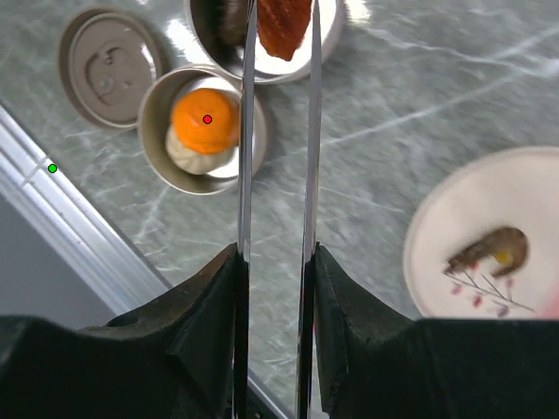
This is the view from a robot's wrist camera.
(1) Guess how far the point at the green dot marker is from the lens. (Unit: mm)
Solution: 437 mm
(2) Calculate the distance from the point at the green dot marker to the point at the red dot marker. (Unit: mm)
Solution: 236 mm
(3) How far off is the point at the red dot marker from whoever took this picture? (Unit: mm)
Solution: 322 mm
